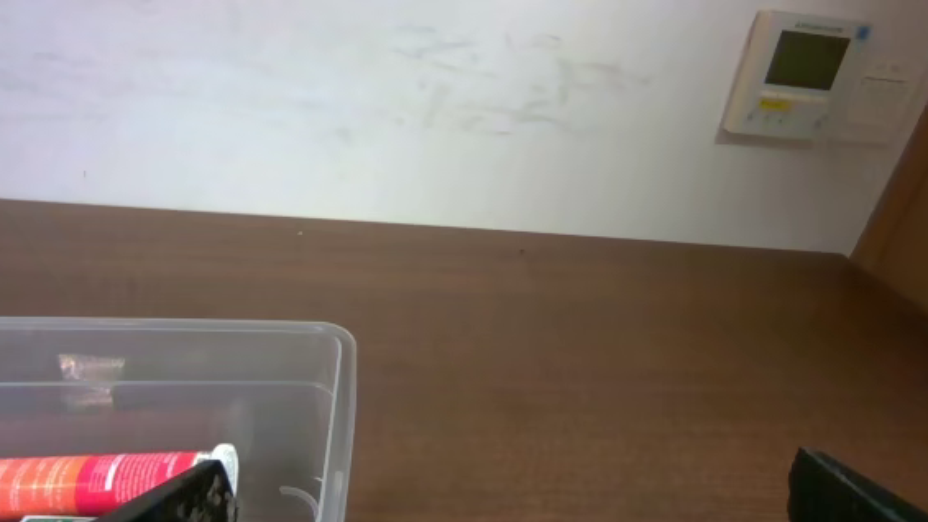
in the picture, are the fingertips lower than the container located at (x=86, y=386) yes
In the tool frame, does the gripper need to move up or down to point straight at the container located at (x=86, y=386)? down
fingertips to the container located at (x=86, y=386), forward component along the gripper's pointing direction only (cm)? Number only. 14.8
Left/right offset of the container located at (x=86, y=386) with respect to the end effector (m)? left by 0.202
